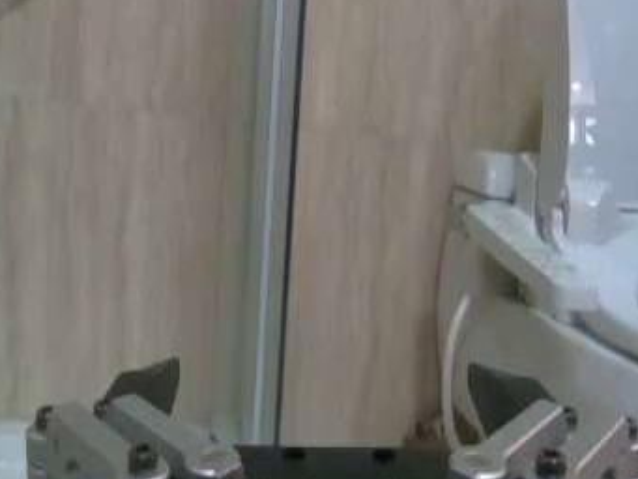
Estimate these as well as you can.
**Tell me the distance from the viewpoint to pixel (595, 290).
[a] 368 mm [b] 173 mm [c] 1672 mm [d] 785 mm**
[d] 785 mm

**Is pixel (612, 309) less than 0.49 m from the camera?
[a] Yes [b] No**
[b] No

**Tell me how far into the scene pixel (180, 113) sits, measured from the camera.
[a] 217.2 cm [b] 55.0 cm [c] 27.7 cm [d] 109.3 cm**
[d] 109.3 cm

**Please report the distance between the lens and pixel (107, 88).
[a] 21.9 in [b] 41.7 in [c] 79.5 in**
[b] 41.7 in

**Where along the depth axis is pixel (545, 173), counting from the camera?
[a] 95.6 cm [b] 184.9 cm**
[a] 95.6 cm

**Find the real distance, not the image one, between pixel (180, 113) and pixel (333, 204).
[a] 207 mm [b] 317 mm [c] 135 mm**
[b] 317 mm

